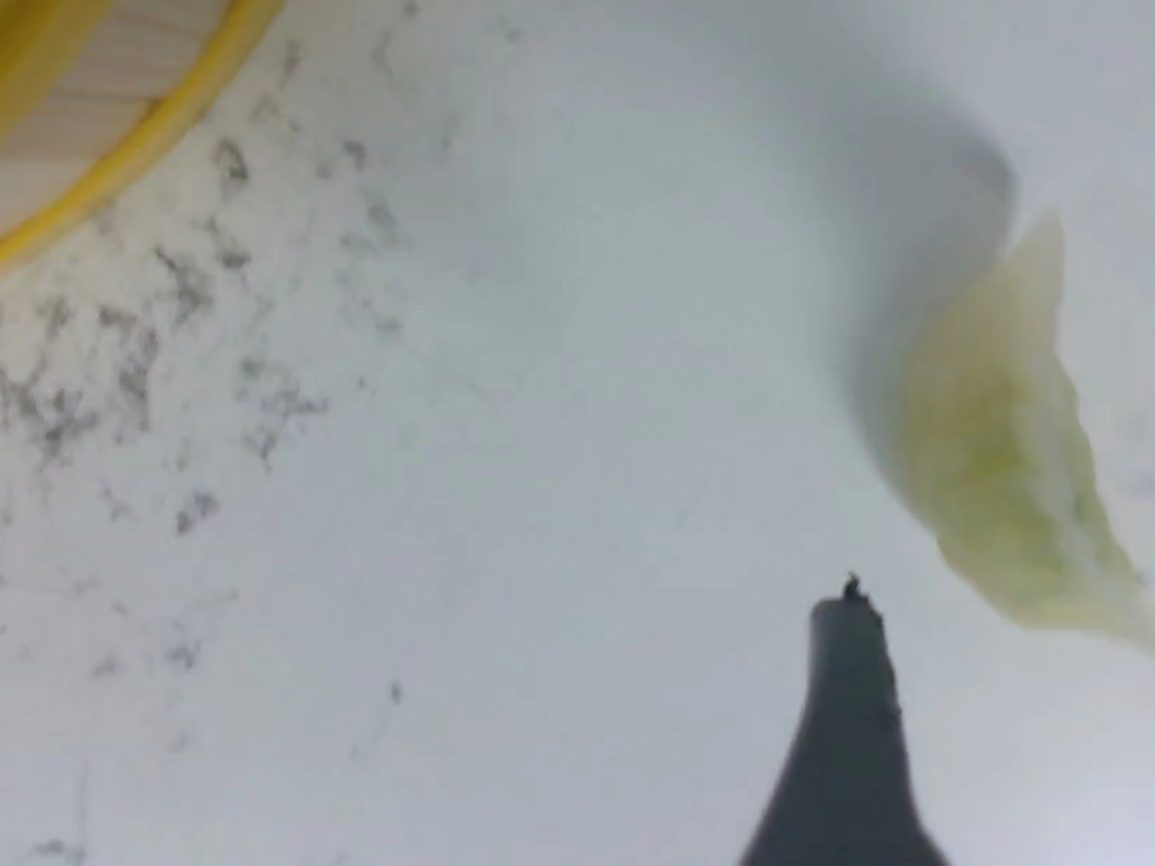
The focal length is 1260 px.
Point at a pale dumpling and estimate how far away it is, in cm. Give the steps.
Position in the image: (998, 458)
Opposite edges: (909, 495), (1088, 444)
Size in pixels = √((1088 - 909)² + (495 - 444)²) = 186 px
Real size ≈ 2.5 cm
Distance = focal length · real size / size in pixels = 1260 · 2.5 / 186 = 16.9 cm
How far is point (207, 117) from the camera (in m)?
0.166
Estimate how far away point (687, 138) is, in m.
0.169
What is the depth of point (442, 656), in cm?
17.9
